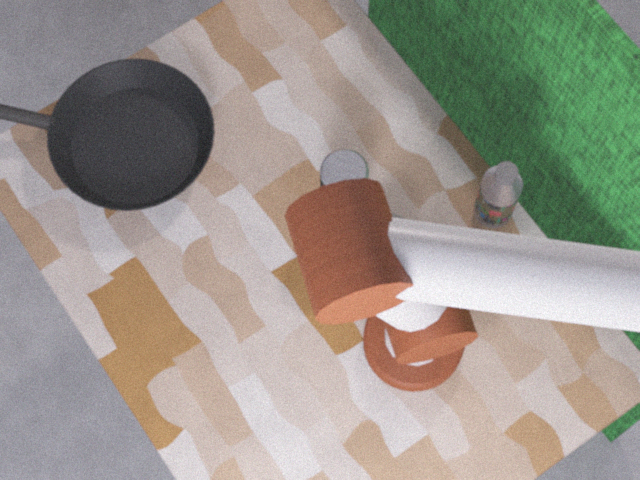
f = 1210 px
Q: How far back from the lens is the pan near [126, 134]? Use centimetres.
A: 177 centimetres
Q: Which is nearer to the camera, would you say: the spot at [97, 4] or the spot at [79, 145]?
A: the spot at [79, 145]
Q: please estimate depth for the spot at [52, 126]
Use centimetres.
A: 173 centimetres
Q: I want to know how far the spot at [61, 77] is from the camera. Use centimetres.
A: 271 centimetres
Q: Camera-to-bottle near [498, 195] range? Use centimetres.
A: 162 centimetres
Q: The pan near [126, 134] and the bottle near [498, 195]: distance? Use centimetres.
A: 55 centimetres
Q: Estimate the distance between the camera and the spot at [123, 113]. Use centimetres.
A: 178 centimetres
